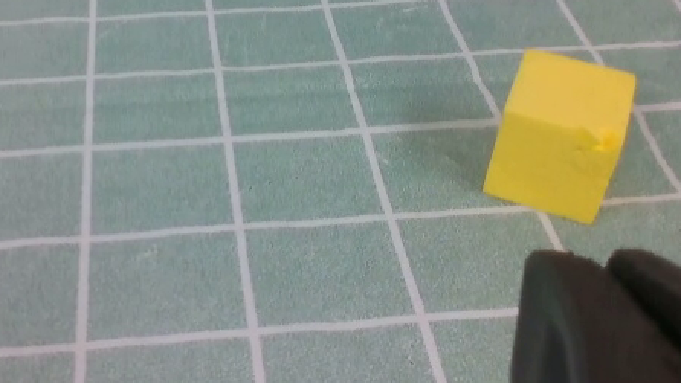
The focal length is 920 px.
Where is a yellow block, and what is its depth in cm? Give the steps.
Location: (561, 136)
Edges: (540, 211), (582, 61)
Apparent size = sqrt((582 - 540)**2 + (211 - 61)**2) = 156 px
Physical size ~ 4.9 cm
Distance = focal length * physical size / apparent size = 920 * 4.9 / 156 = 28.9 cm
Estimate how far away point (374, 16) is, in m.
0.379
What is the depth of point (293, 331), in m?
0.263
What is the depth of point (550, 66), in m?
0.294
